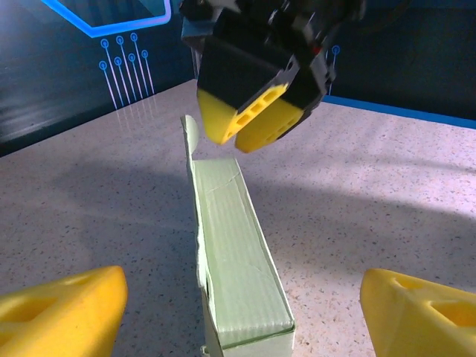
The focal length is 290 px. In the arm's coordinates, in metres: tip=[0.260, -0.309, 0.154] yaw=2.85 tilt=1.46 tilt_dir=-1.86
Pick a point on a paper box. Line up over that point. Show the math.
Paper box: pixel (247, 312)
Where the gripper would land: (245, 348)
Error right in the picture: about 0.001 m
Error up in the picture: about 0.014 m
Picture right, in the arm's axes = (cos(yaw), sin(yaw)) = (cos(2.85), sin(2.85)) = (-0.958, 0.287)
Picture up, in the arm's axes = (-sin(yaw), cos(yaw)) = (-0.287, -0.958)
Move = error right * picture right + error up * picture up = 0.001 * (-0.958, 0.287) + 0.014 * (-0.287, -0.958) = (-0.005, -0.013) m
Target = tip + move = (0.260, -0.309) + (-0.005, -0.013) = (0.255, -0.322) m
Length of the move = sqrt((-0.005)^2 + (-0.013)^2) = 0.014 m
Lined up before moving (within 0.02 m)? 0.014 < 0.02, so yes
